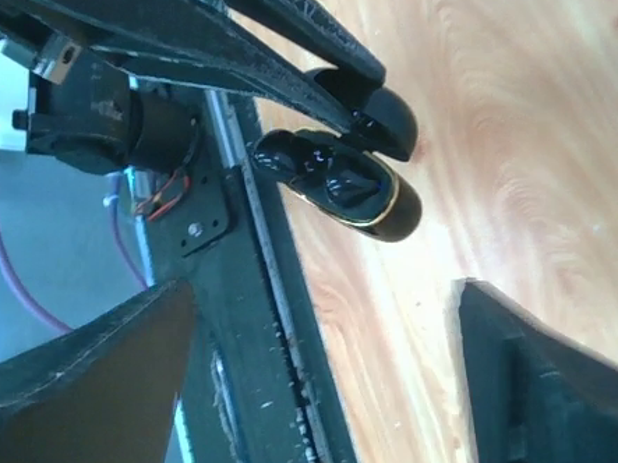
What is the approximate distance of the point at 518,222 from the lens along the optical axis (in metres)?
0.349

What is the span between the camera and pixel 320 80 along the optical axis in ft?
0.612

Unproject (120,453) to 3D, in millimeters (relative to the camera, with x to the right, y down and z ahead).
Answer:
(-32, 38, 105)

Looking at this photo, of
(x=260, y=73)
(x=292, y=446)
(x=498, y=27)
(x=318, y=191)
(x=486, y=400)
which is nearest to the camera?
(x=486, y=400)

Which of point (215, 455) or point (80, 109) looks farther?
point (215, 455)

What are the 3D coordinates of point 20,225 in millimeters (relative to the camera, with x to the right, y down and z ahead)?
(-327, -8, 698)

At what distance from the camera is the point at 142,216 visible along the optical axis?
557mm

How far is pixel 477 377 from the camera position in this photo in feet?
0.388

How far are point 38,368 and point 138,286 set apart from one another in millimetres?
480

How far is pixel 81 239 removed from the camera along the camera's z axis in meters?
0.622

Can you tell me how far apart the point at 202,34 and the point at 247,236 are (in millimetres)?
336

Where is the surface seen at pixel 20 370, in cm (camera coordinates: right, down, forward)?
(-4.3, 2.1, 9.2)

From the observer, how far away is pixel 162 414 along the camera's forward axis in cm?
12.7

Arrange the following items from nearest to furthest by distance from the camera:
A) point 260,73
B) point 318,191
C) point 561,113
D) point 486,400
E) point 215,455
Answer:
1. point 486,400
2. point 260,73
3. point 318,191
4. point 561,113
5. point 215,455

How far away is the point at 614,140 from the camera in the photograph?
1.048 ft

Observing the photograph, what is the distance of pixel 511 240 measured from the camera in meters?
0.351

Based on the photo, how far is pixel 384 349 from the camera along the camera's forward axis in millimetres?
397

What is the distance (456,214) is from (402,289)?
6.1cm

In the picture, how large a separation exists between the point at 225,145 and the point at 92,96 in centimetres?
11.7

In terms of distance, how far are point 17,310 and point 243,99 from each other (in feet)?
1.251

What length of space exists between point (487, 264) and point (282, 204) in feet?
0.565

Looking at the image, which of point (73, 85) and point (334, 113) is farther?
point (73, 85)
